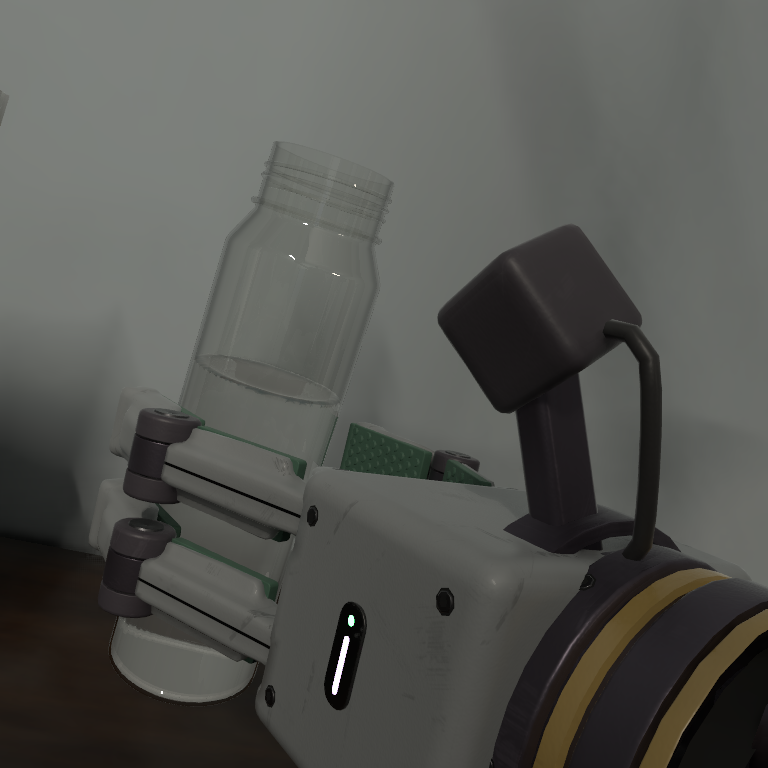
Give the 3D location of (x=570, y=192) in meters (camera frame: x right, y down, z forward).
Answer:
(0.089, -0.092, 0.350)

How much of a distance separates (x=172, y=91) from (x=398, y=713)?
26.8 centimetres

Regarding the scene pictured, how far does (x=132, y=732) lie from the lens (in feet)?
0.76

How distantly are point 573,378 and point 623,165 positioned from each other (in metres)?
0.26

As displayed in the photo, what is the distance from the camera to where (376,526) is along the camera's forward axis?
0.13 metres

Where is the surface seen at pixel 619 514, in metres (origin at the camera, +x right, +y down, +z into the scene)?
(0.044, 0.024, 0.137)

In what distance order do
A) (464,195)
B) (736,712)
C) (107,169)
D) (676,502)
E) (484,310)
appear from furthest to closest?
(676,502)
(464,195)
(107,169)
(484,310)
(736,712)

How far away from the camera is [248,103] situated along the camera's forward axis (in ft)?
1.01

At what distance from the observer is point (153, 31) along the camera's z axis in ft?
0.96

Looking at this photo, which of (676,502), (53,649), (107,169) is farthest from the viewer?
(676,502)

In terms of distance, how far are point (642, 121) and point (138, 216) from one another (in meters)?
0.24

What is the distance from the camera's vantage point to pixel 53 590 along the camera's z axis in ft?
0.97

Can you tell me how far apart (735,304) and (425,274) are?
171 mm

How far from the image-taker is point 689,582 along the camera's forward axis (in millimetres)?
116

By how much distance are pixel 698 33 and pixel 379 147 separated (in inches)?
6.48

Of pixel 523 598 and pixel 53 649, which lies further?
pixel 53 649

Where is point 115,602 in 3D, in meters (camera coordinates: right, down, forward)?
(-0.067, 0.055, 0.183)

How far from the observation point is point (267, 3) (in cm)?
30.1

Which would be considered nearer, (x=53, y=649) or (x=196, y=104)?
(x=53, y=649)

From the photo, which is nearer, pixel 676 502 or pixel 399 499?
pixel 399 499

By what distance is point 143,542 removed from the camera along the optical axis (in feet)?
0.60

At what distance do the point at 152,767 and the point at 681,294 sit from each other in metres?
0.32

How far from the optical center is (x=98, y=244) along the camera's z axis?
1.009 feet
